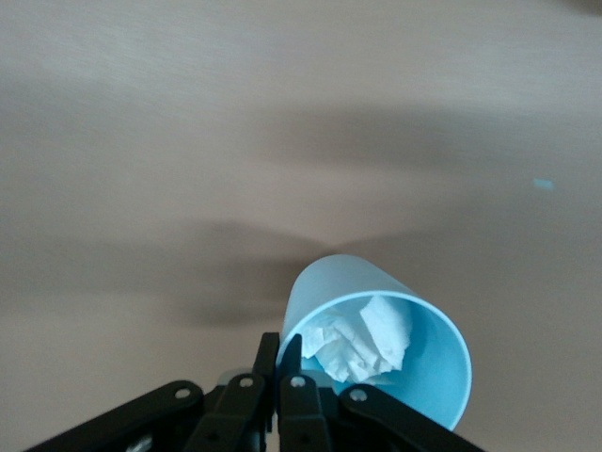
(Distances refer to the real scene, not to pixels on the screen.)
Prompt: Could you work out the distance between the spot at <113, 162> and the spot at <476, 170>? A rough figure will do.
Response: 22 cm

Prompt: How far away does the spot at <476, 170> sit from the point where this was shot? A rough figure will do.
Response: 22 cm

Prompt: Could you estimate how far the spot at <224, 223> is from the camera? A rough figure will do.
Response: 23 cm

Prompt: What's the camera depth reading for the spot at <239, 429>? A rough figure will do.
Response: 9 cm

